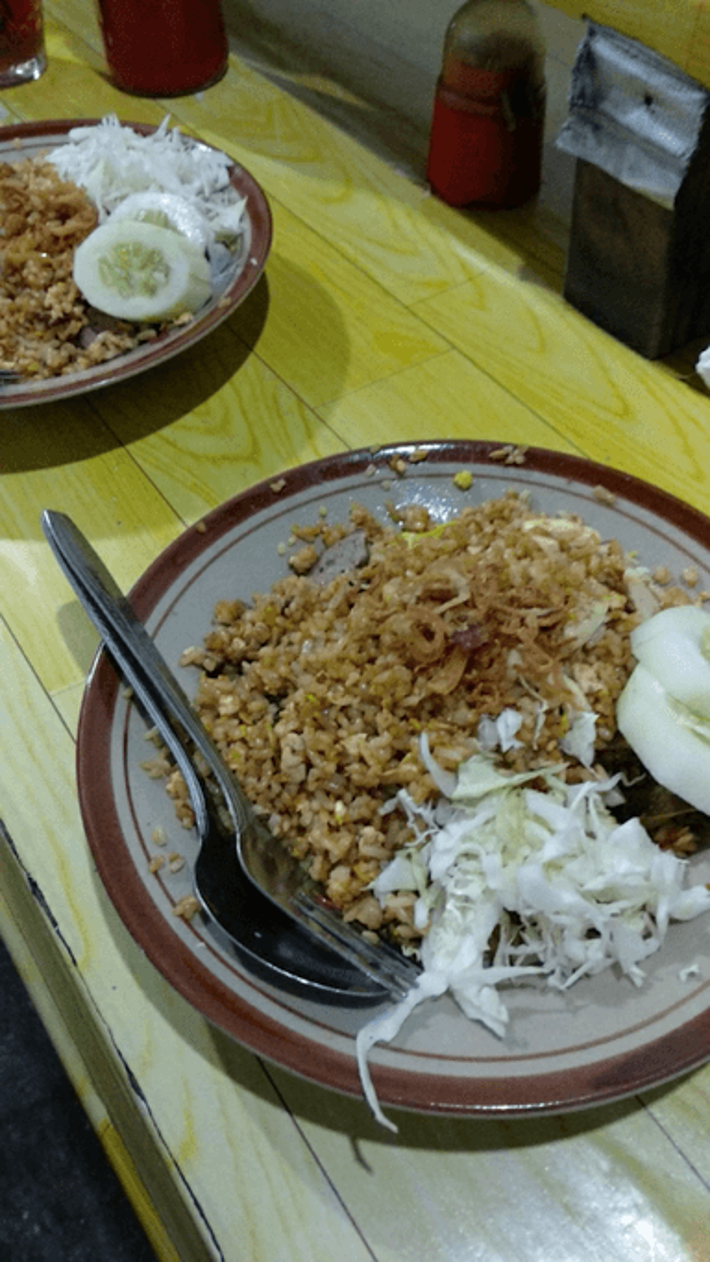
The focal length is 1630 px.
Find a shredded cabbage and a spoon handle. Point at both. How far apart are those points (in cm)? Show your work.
Shredded cabbage: at (152, 170), depth: about 67.9 cm
Spoon handle: at (137, 660), depth: about 48.3 cm
Difference in the image plane: about 20.2 cm
Depth difference = 67.9 - 48.3 = 19.6 cm
Total distance = sqrt(difference in the image plane^2 + depth difference^2) = sqrt(20.2^2 + 19.6^2) = 28.1 cm
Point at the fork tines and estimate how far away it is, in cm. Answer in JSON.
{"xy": [361, 948], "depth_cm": 43.9}
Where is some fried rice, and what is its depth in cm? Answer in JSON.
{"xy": [413, 677], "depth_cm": 46.8}
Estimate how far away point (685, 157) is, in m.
0.574
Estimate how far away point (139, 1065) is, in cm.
46.5
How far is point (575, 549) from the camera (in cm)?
49.7
